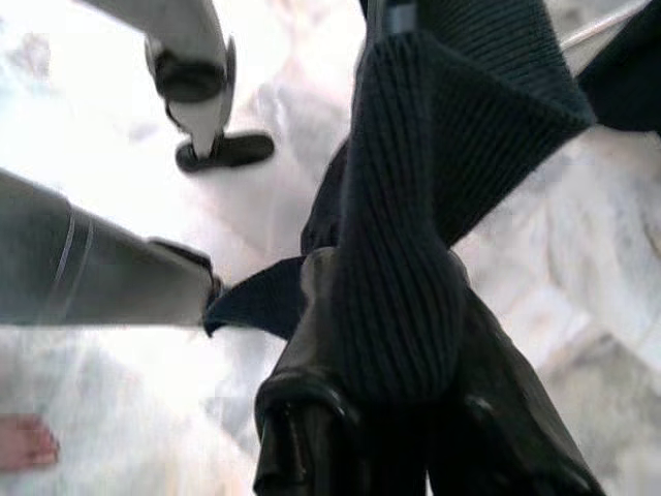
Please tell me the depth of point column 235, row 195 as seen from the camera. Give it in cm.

77.2

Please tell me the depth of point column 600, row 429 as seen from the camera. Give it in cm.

77.2

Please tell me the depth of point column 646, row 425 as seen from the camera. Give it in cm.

77.6

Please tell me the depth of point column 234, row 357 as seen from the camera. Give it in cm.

76.9

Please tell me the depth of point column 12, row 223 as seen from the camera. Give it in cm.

20.8

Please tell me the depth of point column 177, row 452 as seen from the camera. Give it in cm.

73.1

